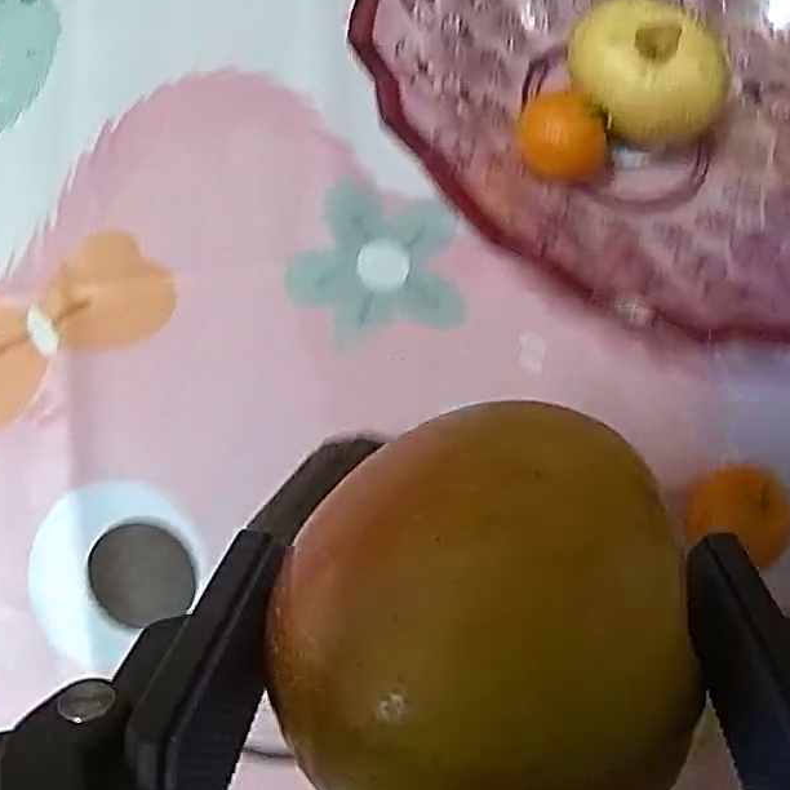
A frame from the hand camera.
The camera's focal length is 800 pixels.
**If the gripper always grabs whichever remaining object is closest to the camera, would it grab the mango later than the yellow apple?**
no

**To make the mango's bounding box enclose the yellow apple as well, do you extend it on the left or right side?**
right

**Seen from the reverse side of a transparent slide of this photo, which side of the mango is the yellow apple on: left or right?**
left

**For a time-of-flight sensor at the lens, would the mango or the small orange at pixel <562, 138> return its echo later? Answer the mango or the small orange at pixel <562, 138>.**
the small orange

